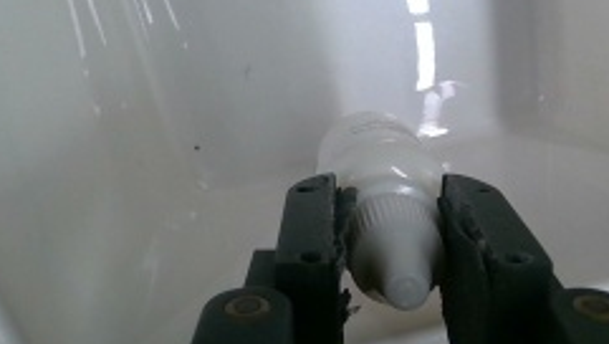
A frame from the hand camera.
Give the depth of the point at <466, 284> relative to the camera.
84 millimeters

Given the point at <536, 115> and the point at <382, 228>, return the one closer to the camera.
the point at <382, 228>

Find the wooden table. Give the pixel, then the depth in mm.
This photo doesn't show any wooden table.

